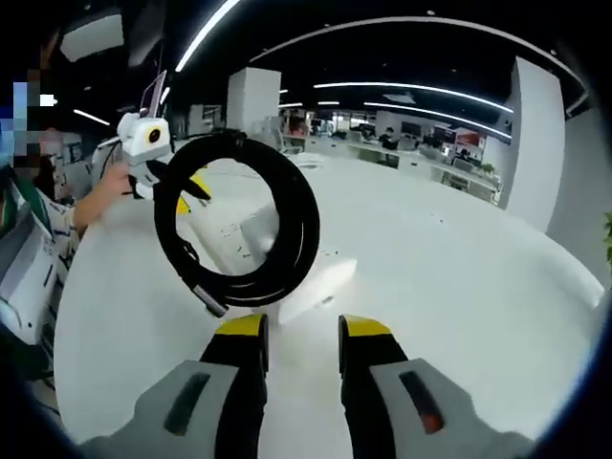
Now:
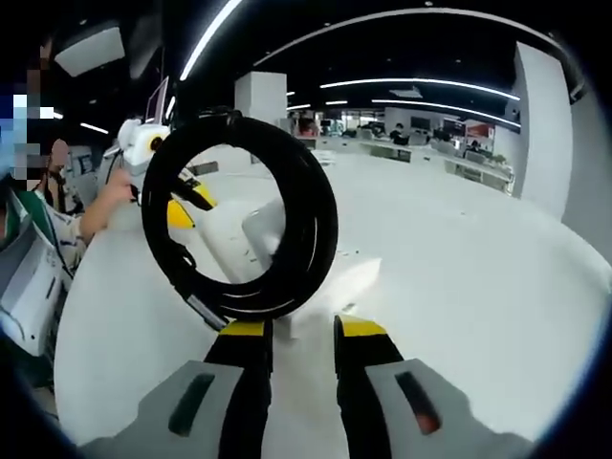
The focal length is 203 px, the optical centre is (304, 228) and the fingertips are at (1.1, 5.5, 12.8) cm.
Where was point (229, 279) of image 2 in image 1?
[223, 271]
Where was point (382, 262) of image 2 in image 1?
[359, 263]
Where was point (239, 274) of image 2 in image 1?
[233, 270]
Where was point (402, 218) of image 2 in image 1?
[381, 223]
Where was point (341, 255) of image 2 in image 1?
[323, 255]
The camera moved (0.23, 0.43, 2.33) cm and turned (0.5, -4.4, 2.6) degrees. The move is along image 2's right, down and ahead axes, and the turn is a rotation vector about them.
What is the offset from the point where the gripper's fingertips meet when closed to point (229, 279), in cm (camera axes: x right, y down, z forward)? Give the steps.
In image 1: (223, 271)
Lens distortion: too large to triangulate
Depth: about 16.6 cm
Right of the camera: about -6.5 cm
Down from the camera: about 4.5 cm
Offset = (right, down, depth) - fingertips = (-6.5, 4.5, 16.6) - (1.1, 5.5, 12.8) = (-7.6, -1.0, 3.8) cm
Between the fingers? no
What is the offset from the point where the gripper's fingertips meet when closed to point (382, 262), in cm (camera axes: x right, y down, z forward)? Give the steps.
In image 1: (359, 263)
Lens distortion: small
Corrected for the turn = (359, 263) rotated by (-0.5, 4.4, -2.6) degrees = (378, 263)
Parallax in x = 378 - 382 = -4 px, too small to triangulate
Depth: about 19.4 cm
Right of the camera: about 8.1 cm
Down from the camera: about 3.5 cm
Offset = (right, down, depth) - fingertips = (8.1, 3.5, 19.4) - (1.1, 5.5, 12.8) = (7.0, -2.0, 6.6) cm
Between the fingers? no
